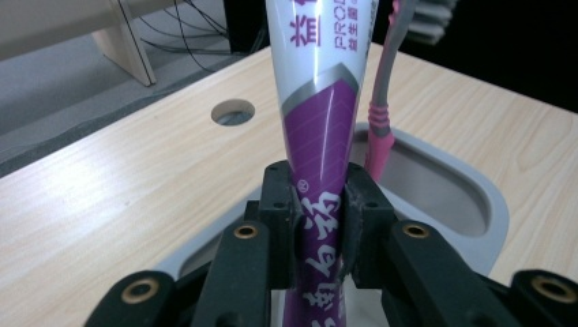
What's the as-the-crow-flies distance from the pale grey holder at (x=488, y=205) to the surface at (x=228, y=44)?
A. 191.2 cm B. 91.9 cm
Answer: A
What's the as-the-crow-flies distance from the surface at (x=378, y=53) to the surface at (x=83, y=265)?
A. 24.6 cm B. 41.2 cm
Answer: B
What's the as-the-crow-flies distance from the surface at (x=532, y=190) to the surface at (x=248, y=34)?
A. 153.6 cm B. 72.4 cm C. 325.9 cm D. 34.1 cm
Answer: A
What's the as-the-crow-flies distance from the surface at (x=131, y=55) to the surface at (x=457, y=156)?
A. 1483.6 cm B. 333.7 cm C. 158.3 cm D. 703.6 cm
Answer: C
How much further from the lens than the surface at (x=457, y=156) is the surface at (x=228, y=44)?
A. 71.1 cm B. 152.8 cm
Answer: B
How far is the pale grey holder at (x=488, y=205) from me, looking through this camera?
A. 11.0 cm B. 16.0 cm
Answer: A
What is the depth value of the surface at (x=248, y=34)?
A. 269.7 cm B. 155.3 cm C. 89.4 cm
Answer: B
